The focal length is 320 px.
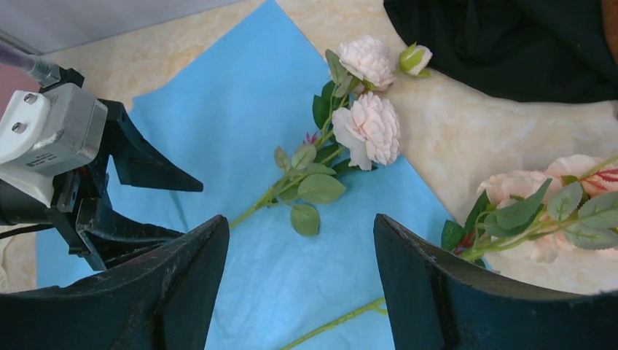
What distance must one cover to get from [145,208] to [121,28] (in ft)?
1.272

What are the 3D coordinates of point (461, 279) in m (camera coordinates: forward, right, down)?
(0.074, 0.036, 0.024)

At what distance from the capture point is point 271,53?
17.21 inches

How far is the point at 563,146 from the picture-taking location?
0.284 meters

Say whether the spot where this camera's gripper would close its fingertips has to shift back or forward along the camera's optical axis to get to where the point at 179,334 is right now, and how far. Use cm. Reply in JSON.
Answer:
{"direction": "back", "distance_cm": 5.8}

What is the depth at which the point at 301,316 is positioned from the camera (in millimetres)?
321

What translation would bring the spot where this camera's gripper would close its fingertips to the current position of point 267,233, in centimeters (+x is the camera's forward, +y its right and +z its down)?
(21.2, -4.4, 4.4)

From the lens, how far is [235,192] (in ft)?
1.285

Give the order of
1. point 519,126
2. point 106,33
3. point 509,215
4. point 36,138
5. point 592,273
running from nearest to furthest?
point 36,138 → point 509,215 → point 592,273 → point 519,126 → point 106,33

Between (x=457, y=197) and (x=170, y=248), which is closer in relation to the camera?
(x=170, y=248)

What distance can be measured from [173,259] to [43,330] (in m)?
0.042

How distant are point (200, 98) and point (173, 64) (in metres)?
0.103

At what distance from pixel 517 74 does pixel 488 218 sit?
14.3 cm

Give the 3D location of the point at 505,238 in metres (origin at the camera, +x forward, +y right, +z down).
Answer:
(0.229, 0.144, 0.045)

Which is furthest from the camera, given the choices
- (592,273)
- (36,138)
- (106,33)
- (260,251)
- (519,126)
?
(106,33)

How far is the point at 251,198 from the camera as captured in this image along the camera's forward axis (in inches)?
15.01

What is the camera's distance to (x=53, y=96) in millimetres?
168

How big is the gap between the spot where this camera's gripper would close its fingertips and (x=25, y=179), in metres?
0.169

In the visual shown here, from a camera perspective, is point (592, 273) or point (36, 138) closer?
point (36, 138)

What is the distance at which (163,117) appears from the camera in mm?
473

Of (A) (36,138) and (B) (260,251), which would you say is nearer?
(A) (36,138)

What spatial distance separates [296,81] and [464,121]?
0.206 metres

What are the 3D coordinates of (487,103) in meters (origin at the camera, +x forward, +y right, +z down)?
(0.317, 0.181, -0.075)

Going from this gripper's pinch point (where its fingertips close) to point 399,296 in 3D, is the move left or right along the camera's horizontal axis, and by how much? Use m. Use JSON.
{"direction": "right", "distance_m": 0.035}

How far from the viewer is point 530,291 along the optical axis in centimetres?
6.3

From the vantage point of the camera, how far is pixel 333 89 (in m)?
0.346

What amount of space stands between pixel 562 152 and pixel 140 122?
1.759 feet
